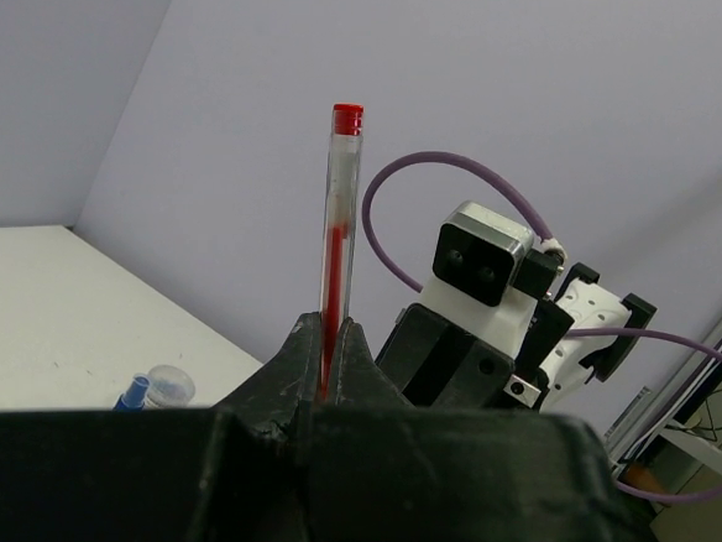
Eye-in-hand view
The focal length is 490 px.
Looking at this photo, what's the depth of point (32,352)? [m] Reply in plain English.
Point (32,352) lies at roughly 0.551 m from the camera.
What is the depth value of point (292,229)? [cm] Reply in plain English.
Point (292,229) lies at roughly 82.9 cm from the camera.
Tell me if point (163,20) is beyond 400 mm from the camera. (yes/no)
yes
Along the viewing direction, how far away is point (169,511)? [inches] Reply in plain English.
In this image, the depth of point (169,511) is roughly 1.3 in.
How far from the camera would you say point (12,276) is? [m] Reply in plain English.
The camera is separated from point (12,276) by 0.656 m.
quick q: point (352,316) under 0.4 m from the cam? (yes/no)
no
